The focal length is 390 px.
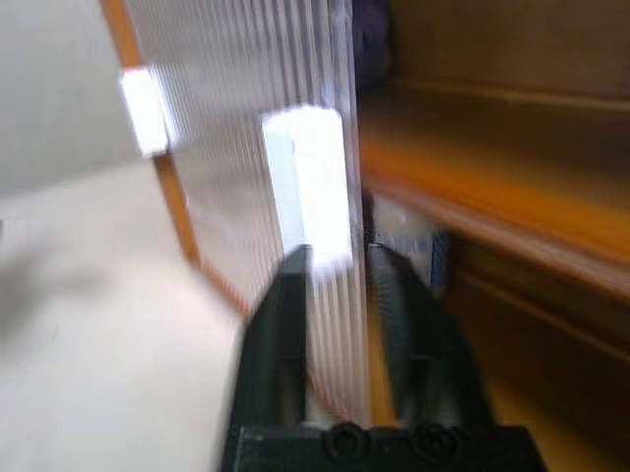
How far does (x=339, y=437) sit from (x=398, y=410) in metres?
0.024

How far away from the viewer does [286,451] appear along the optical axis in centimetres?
5.9

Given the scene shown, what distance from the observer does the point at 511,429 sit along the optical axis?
2.47 inches

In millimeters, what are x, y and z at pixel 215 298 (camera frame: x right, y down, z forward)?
(-87, 58, 361)

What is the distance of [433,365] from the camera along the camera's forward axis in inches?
2.92

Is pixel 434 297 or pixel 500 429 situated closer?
pixel 500 429

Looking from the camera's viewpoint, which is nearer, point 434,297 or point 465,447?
point 465,447

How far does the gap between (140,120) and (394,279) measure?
28.3 centimetres

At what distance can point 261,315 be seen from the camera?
87 millimetres

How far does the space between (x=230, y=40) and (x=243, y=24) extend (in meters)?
0.015

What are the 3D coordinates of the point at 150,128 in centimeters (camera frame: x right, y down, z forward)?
(-12.8, -8.7, 31.4)

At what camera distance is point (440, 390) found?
7.2 cm

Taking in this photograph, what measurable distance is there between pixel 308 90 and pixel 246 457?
0.406ft

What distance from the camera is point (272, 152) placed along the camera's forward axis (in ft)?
0.525

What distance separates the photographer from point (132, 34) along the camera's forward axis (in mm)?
301

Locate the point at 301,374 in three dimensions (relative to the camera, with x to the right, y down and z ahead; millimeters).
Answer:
(-1, 27, 76)

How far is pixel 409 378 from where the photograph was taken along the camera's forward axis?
0.250ft

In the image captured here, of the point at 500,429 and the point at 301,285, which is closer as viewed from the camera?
the point at 500,429

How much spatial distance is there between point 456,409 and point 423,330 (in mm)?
17

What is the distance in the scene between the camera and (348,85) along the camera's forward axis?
130 millimetres
